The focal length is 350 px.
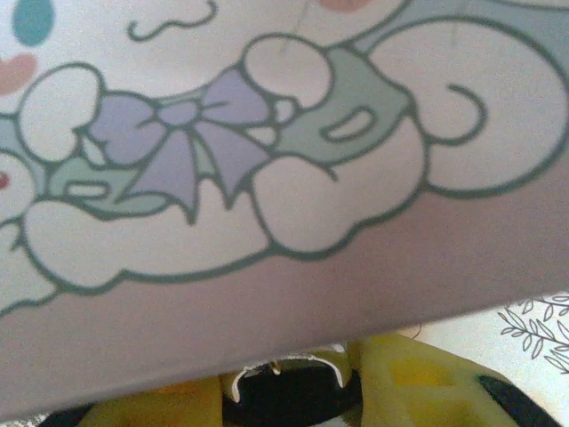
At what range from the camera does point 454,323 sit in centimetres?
10.1

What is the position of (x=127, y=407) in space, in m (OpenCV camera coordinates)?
(-0.027, 0.033, 0.059)

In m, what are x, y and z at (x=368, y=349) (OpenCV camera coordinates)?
(0.017, 0.029, 0.074)

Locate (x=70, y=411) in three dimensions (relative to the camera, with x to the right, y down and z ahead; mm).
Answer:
(-35, 32, 56)

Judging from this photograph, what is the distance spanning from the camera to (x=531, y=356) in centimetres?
9.8

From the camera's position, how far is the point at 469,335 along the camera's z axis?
10.0cm

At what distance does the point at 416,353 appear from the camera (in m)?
0.072

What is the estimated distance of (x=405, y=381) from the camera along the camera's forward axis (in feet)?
0.238

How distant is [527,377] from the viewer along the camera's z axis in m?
0.097

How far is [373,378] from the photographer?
0.064 meters

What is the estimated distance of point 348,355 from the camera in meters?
0.078

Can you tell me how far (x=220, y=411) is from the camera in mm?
62

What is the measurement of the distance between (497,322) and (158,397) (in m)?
0.093

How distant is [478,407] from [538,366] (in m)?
0.060
